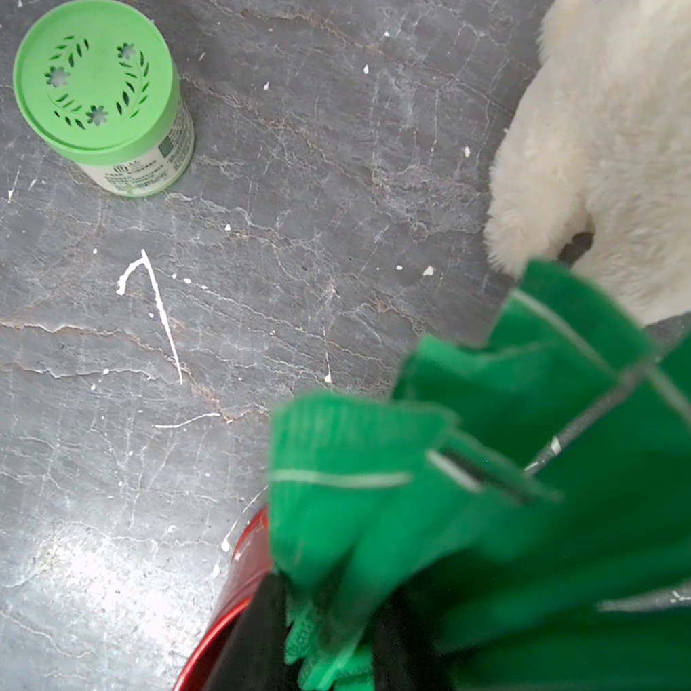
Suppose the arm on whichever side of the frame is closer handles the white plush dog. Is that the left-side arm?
no

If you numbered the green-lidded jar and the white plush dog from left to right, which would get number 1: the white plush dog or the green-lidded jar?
the green-lidded jar

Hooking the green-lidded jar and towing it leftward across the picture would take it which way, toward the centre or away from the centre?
away from the centre

